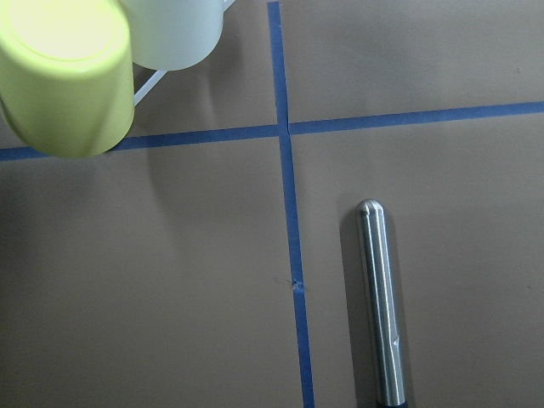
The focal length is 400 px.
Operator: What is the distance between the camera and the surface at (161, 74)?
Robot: It's 32 centimetres away.
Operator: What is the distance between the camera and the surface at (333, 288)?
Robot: It's 34 centimetres away.
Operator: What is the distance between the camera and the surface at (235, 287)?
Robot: It's 34 centimetres away.
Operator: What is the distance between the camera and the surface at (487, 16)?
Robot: It's 33 centimetres away.
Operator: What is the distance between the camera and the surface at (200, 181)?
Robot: It's 33 centimetres away.
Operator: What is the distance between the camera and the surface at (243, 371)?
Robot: It's 34 centimetres away.
